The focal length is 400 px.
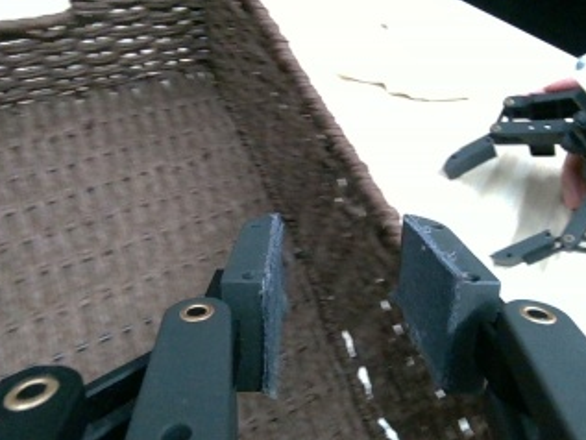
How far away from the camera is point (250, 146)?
11.90 inches

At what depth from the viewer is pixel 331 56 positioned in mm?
388

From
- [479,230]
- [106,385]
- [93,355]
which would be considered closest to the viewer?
[106,385]

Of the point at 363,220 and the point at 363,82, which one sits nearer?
the point at 363,220

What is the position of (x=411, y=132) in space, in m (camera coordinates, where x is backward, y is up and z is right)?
(-0.345, 0.076, 0.103)

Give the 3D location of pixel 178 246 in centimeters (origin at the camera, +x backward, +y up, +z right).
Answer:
(-25.9, -1.7, -7.3)

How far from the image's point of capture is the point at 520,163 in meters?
0.340

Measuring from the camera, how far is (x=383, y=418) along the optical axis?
0.208 meters

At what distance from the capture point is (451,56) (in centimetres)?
40.7

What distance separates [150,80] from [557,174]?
0.352m

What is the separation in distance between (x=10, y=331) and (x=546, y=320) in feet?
0.838

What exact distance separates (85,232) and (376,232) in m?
0.192

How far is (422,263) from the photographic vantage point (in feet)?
0.291

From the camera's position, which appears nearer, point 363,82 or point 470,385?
point 470,385

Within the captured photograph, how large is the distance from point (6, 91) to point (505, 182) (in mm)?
384

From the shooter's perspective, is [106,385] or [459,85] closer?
[106,385]

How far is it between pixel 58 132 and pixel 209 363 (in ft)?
0.978

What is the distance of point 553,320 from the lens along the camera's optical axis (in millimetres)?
66

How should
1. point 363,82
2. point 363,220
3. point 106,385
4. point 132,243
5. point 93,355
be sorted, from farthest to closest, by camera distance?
point 363,82 > point 132,243 > point 93,355 > point 363,220 > point 106,385

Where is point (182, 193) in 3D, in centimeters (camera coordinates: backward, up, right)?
(-27.9, 1.8, -7.6)

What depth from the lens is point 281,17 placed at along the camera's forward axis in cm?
41.2

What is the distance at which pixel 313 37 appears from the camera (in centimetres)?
40.1

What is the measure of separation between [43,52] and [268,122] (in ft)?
0.537
